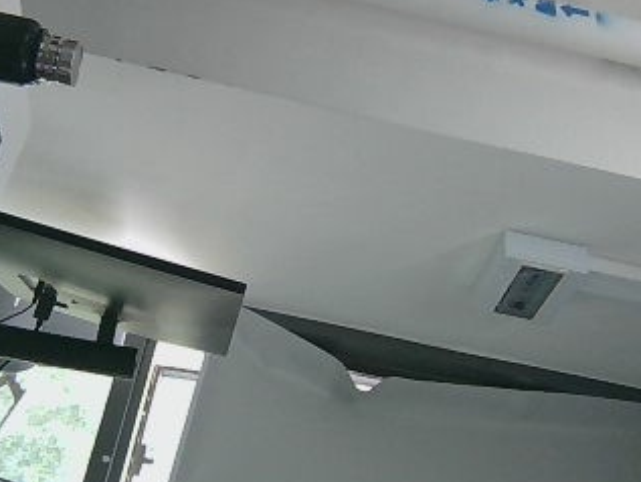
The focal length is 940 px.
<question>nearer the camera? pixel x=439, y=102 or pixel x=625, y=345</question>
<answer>Pixel x=439, y=102</answer>
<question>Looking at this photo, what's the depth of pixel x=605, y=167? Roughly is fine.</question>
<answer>2.4 m</answer>
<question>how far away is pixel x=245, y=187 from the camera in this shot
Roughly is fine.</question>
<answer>2.6 m</answer>
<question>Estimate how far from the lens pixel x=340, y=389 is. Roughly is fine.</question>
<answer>3.0 m</answer>
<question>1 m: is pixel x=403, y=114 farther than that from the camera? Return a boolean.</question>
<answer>True</answer>
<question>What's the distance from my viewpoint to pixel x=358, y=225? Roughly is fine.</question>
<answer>2.7 m</answer>
